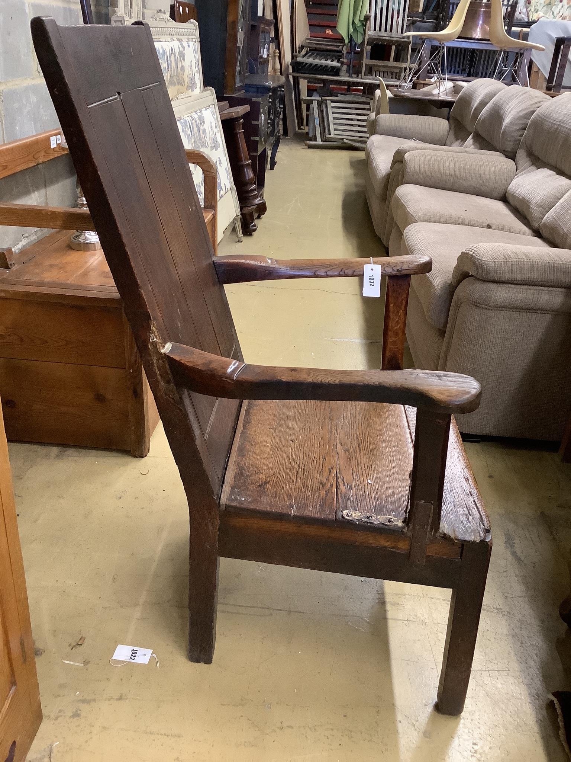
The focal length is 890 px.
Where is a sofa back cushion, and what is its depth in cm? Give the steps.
Pixel: (506, 119)
Opposite edges: (480, 148), (534, 90)
Size in the image = √((534 − 480)² + (148 − 90)²) = 79 px
Real size ≈ 31.3 cm
Depth = focal length × real size ÷ size in the image = 890 × 31.3 ÷ 79 = 352.6 cm
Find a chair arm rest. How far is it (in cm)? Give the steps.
Pixel: (320, 382)
Opposite edges: (171, 370), (480, 395)
Size in the image = √((480 − 171)² + (395 − 370)²) = 310 px
Real size ≈ 44.2 cm
Depth = focal length × real size ÷ size in the image = 890 × 44.2 ÷ 310 = 126.9 cm
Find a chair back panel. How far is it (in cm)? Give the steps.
Pixel: (142, 205)
Opposite edges: (85, 26), (218, 487)
Size in the image = √((218 − 85)² + (487 − 26)²) = 480 px
Real size ≈ 72.9 cm
Depth = focal length × real size ÷ size in the image = 890 × 72.9 ÷ 480 = 135.2 cm
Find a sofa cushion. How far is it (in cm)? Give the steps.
Pixel: (447, 261)
Opposite edges: (412, 287), (500, 230)
Size in the image = √((500 − 412)² + (287 − 230)²) = 105 px
Real size ≈ 29.3 cm
Depth = focal length × real size ÷ size in the image = 890 × 29.3 ÷ 105 = 248.4 cm
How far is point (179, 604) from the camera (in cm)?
168.7
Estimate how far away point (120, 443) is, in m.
2.087
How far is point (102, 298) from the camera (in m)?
1.874
